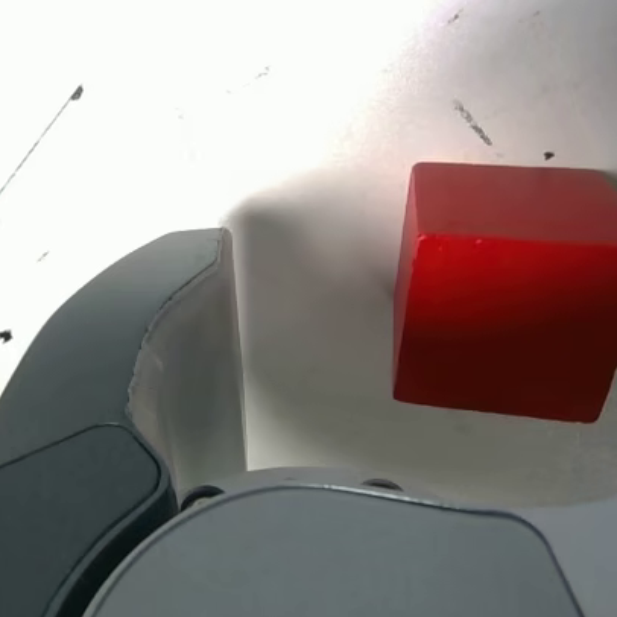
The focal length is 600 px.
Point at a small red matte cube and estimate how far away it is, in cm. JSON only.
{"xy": [518, 289], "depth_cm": 10.6}
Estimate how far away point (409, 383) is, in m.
0.12
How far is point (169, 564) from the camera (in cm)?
5.6
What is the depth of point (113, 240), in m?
0.17
